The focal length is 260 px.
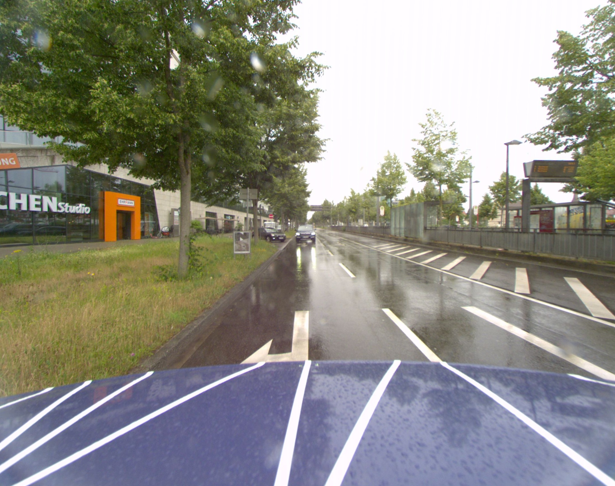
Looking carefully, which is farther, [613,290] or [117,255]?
[117,255]

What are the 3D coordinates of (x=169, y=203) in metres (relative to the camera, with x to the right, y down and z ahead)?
(-16.24, -4.72, 30.84)

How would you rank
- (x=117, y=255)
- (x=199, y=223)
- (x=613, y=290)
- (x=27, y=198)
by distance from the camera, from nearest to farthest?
(x=613, y=290)
(x=117, y=255)
(x=27, y=198)
(x=199, y=223)

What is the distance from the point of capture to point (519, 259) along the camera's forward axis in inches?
389

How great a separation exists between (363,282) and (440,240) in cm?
1046

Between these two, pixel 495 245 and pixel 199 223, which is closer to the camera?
pixel 495 245

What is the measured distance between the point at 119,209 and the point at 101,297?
21026 millimetres

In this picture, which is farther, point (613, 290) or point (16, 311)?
point (613, 290)

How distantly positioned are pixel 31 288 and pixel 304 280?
254 inches

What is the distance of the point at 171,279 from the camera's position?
21.1 feet

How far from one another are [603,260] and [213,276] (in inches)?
426

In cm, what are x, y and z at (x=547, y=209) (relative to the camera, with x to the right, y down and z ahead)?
(2021, -285, 2197)

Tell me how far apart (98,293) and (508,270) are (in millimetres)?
11828

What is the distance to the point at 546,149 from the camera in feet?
27.1

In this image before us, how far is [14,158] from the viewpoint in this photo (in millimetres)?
14511

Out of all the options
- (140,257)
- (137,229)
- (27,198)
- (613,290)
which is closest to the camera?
(613,290)

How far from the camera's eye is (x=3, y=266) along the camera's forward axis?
330 inches

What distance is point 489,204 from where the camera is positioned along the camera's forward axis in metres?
45.3

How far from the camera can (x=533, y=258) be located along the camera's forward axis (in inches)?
367

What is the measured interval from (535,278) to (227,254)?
452 inches

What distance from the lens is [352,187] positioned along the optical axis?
45.9 m

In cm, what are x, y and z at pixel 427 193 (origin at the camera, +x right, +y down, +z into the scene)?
(2977, -1230, 6473)

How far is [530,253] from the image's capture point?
9.54m
